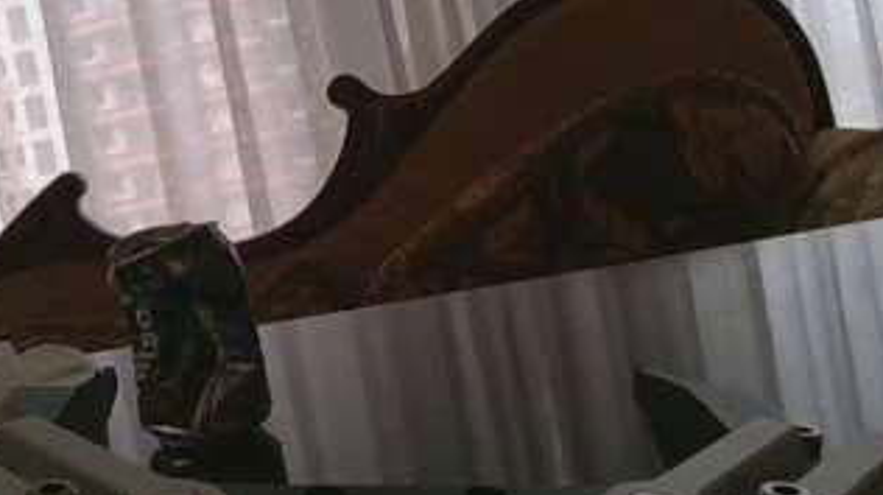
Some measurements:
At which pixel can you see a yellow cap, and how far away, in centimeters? The camera can't see the yellow cap from here.
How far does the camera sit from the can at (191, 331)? The can at (191, 331) sits about 49.2 centimetres away.
